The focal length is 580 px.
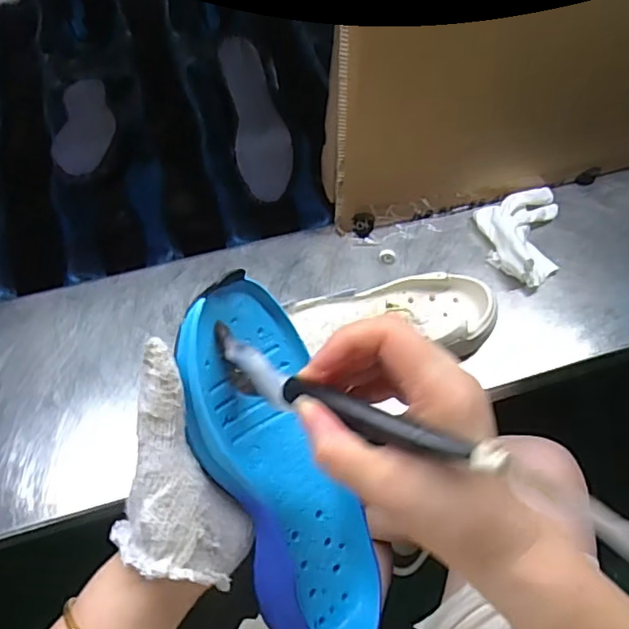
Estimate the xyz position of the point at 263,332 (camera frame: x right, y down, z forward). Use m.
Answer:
(-0.030, 0.011, 0.345)

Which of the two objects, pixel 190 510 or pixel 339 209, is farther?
pixel 339 209

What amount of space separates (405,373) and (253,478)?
0.13 metres

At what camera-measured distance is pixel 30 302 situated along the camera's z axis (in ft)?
1.99

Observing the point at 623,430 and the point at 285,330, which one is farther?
the point at 623,430

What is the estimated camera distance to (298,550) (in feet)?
1.14

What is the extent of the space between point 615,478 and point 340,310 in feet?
2.87

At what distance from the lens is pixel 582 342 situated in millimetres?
595

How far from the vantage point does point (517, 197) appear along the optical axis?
0.67 m

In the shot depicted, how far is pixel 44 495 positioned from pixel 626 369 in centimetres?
103.2

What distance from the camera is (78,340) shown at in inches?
22.71

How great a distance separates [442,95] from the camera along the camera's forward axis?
1.788 ft

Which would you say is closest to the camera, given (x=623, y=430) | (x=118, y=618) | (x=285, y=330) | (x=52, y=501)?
(x=118, y=618)

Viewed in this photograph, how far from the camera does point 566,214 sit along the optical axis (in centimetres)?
67.8

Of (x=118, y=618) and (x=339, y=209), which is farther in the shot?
(x=339, y=209)

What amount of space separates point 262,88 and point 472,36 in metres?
0.33

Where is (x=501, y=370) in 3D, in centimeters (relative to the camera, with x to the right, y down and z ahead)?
(18.9, 5.7, 58.2)

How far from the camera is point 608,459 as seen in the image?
1.15 m

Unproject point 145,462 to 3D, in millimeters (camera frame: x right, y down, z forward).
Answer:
(-86, 75, 292)

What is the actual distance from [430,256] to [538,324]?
0.14 meters

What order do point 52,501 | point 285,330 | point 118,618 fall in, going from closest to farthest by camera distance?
point 118,618, point 285,330, point 52,501

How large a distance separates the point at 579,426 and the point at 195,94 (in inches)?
37.91

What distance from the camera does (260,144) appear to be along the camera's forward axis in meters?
0.74
